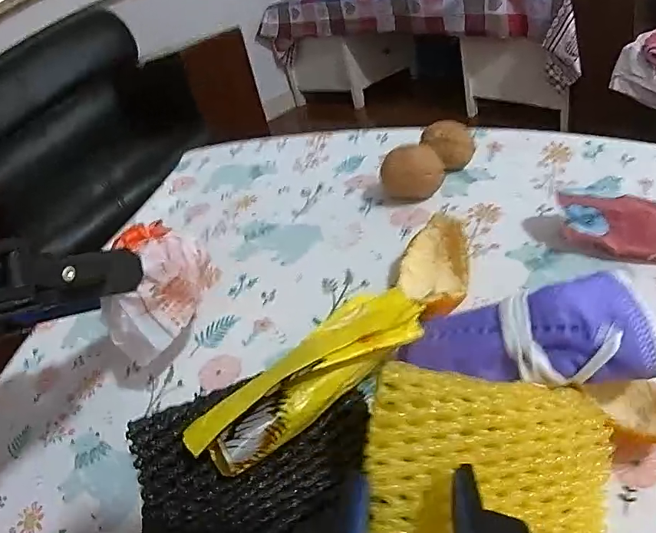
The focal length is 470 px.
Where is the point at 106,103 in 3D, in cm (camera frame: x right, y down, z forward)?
(-69.1, -52.4, 129.1)

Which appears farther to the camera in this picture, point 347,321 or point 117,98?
point 117,98

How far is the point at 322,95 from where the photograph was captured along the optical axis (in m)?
2.190

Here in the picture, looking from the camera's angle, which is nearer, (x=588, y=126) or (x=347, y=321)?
(x=347, y=321)

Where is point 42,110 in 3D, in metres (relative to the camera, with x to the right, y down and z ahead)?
(-0.879, -0.513, 1.201)

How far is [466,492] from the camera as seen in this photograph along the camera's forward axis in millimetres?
94

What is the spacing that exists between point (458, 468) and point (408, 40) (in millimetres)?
2223

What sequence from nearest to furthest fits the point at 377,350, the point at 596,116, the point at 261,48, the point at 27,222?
1. the point at 377,350
2. the point at 27,222
3. the point at 596,116
4. the point at 261,48

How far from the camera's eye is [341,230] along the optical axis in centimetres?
28.3

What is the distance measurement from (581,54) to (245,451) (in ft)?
4.614

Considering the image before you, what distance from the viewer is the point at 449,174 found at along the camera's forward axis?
306 millimetres

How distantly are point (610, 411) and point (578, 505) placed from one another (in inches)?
1.58

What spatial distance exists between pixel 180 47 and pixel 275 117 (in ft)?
3.677

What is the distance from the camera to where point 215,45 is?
102.6cm

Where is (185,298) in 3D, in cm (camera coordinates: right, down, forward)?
(-6.5, 1.2, 20.8)

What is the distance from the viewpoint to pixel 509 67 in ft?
4.577

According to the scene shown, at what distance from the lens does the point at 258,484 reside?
0.470 ft

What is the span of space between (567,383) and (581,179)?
0.613 feet

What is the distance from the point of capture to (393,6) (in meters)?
1.501

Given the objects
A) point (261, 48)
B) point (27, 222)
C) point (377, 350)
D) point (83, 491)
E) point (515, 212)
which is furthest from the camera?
point (261, 48)

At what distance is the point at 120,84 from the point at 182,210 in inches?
45.79

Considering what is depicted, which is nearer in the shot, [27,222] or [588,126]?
[27,222]

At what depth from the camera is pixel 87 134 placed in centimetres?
124.3
